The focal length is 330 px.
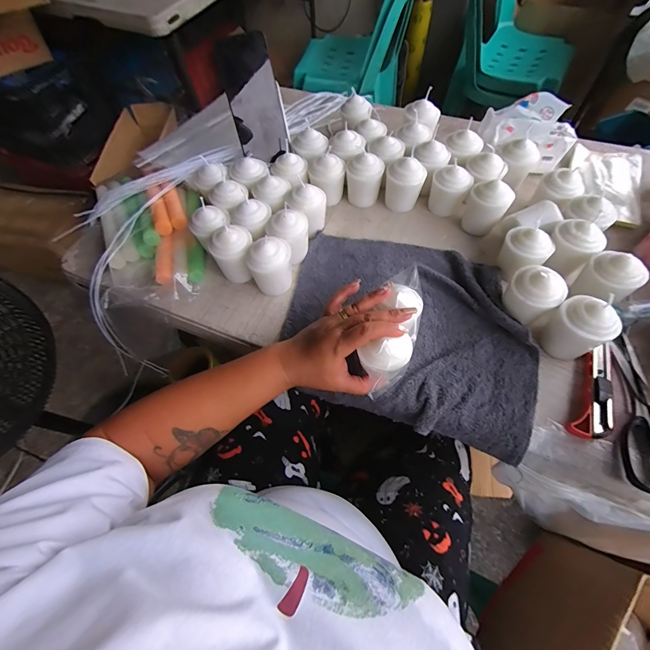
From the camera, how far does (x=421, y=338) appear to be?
0.415 m

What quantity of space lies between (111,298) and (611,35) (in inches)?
77.75

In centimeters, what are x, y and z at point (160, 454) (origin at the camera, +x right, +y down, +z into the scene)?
(-16.7, 13.2, 33.5)

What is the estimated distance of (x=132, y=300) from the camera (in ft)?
1.511

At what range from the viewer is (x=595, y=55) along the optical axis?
1364 mm

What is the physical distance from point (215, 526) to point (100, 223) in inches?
20.82

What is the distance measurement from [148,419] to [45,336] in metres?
0.479

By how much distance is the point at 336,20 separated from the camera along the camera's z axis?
1724 mm

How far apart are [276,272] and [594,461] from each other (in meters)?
0.401

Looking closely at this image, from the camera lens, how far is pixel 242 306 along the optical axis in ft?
1.496

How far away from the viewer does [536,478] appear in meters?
0.363

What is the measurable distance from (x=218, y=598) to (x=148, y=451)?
17.8 centimetres

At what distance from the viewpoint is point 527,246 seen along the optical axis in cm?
42.0

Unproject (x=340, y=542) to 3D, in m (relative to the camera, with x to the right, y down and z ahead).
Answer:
(0.012, 0.164, 0.249)

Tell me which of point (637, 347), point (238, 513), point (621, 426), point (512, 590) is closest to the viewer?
point (238, 513)

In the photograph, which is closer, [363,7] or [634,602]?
[634,602]

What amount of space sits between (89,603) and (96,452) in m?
0.148

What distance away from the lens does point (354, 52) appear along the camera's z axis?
1416 millimetres

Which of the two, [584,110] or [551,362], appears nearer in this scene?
[551,362]

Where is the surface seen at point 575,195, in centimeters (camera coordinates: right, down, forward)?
(34.3, -17.8, 46.1)

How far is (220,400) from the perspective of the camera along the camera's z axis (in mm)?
355

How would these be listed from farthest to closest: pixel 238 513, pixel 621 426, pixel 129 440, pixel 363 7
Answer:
pixel 363 7
pixel 621 426
pixel 129 440
pixel 238 513

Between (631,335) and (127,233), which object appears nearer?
(631,335)
